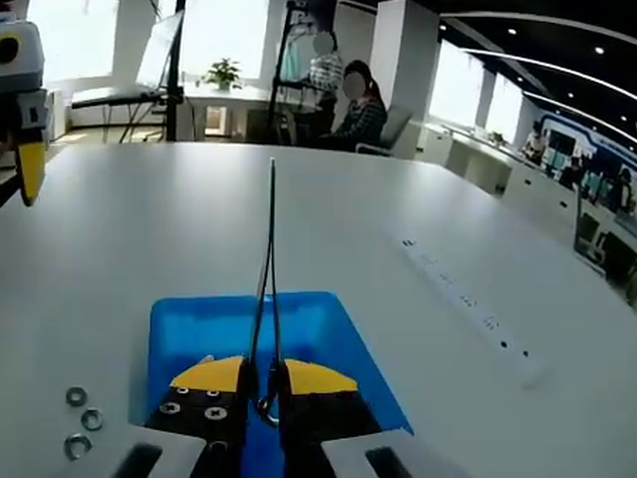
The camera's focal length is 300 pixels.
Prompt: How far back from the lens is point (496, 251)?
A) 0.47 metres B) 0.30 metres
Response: A)

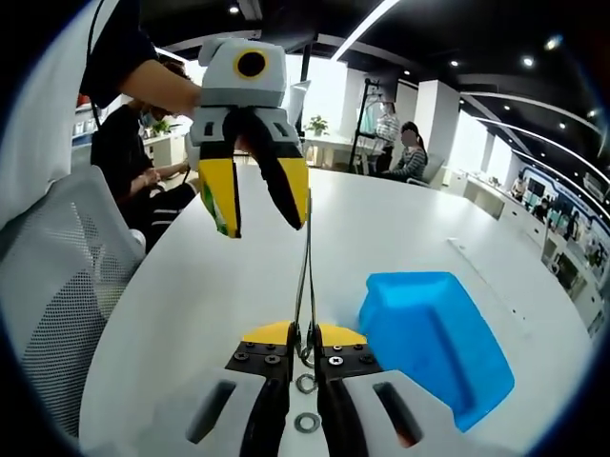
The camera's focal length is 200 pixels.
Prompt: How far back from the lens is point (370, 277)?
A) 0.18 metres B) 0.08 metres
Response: A)

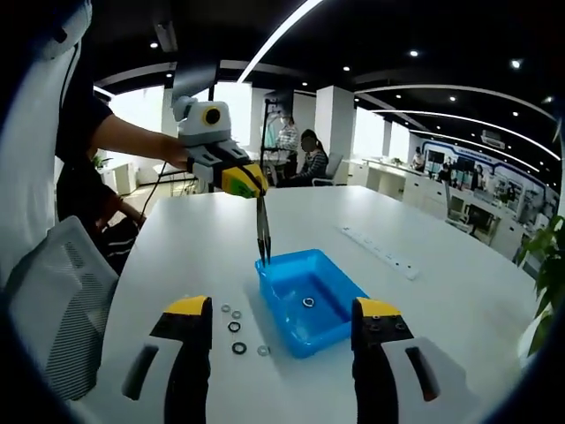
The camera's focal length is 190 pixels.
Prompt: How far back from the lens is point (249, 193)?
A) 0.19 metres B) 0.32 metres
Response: A)

